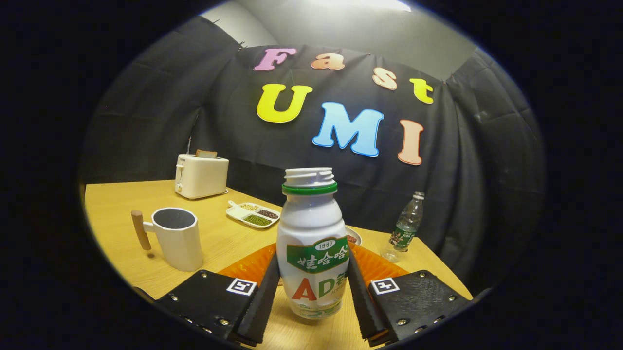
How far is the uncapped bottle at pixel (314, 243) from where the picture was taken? about 9 centimetres
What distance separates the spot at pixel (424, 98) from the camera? about 67 centimetres
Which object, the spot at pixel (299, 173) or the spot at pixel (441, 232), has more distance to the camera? the spot at pixel (441, 232)
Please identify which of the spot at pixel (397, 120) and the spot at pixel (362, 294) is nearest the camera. the spot at pixel (362, 294)
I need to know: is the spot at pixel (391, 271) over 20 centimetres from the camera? no
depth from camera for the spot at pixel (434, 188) about 67 centimetres
